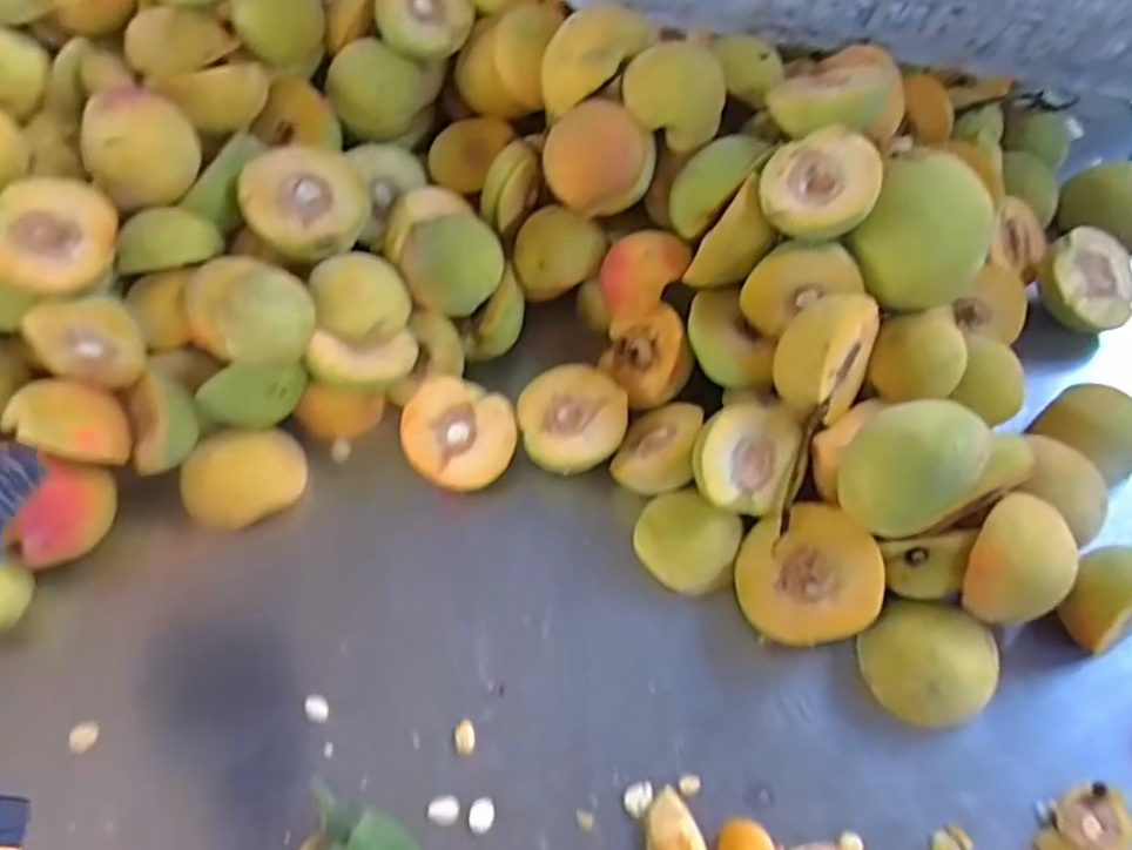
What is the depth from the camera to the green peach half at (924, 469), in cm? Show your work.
Edges: (838, 463), (987, 463)
Real size across the view: about 7.1 cm
Apparent size = 987 - 838 = 149 px
Focal length: about 750 px
Distance from the camera = focal length * real size / apparent size = 750 * 7.1 / 149 = 35.7 cm
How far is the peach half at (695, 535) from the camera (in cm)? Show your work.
Edges: (632, 539), (742, 539)
Real size across the view: about 6.1 cm
Apparent size = 742 - 632 = 110 px
Distance from the camera = focal length * real size / apparent size = 750 * 6.1 / 110 = 41.6 cm
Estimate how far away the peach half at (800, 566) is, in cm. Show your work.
Edges: (734, 574), (885, 574)
Real size across the view: about 8.0 cm
Apparent size = 885 - 734 = 151 px
Distance from the camera = focal length * real size / apparent size = 750 * 8.0 / 151 = 39.7 cm
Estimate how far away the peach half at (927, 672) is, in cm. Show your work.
Edges: (857, 664), (1000, 664)
Real size across the view: about 7.2 cm
Apparent size = 1000 - 857 = 143 px
Distance from the camera = focal length * real size / apparent size = 750 * 7.2 / 143 = 37.8 cm
